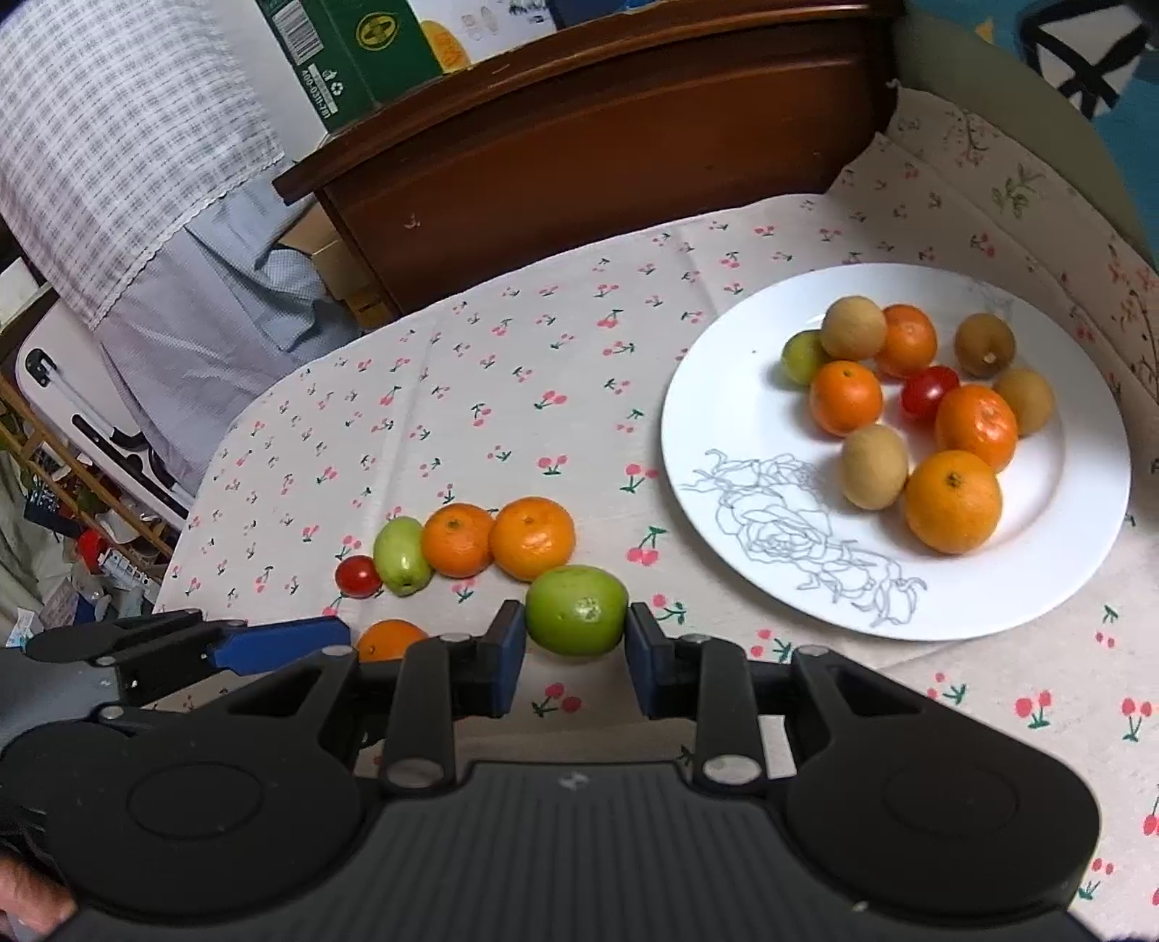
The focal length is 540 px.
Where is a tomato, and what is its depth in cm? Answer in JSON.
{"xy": [923, 390], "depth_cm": 17.2}
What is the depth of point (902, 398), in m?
0.179
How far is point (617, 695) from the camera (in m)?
0.167
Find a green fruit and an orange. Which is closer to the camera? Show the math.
Green fruit: at (577, 606), depth ≈ 13.9 cm
Orange: at (533, 535), depth ≈ 19.8 cm
Comparison: 13.9 < 19.8
Closer to the camera: green fruit
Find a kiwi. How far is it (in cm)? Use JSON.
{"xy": [984, 341], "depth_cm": 16.7}
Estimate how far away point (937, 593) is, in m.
0.134
